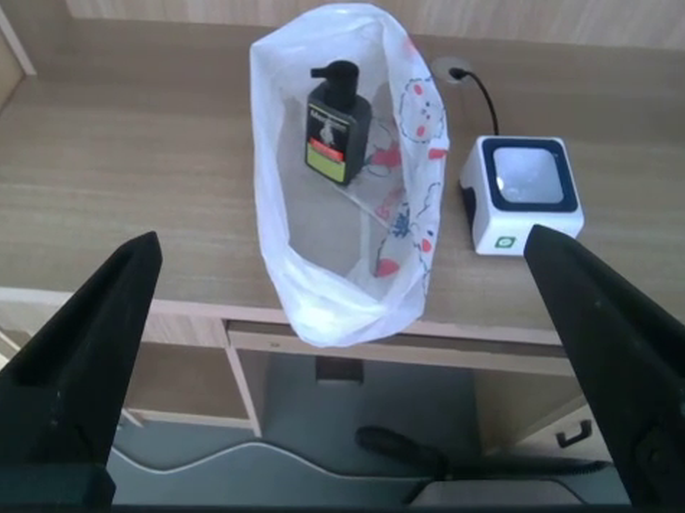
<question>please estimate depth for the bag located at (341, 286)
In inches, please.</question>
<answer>13.9</answer>
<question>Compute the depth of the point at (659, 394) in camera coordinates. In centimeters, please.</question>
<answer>8.5</answer>
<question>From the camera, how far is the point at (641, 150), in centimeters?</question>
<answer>60.2</answer>
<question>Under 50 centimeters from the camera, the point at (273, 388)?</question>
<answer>no</answer>
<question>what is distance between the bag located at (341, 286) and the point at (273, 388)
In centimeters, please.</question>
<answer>77.8</answer>
